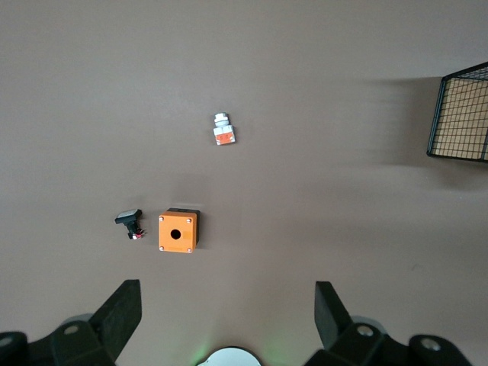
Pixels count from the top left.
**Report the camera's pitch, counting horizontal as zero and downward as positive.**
80 deg

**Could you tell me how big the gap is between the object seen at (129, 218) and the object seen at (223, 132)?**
9.2 inches

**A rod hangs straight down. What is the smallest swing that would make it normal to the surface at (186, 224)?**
2 deg

